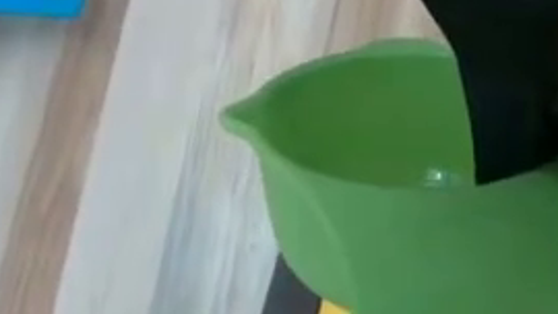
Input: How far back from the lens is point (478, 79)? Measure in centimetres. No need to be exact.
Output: 11 centimetres
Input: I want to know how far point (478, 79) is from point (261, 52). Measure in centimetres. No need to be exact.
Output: 23 centimetres
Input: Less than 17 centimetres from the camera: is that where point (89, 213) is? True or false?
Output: False
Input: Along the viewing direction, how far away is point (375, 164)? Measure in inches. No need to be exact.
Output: 6 inches
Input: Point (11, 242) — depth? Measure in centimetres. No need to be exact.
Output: 34 centimetres
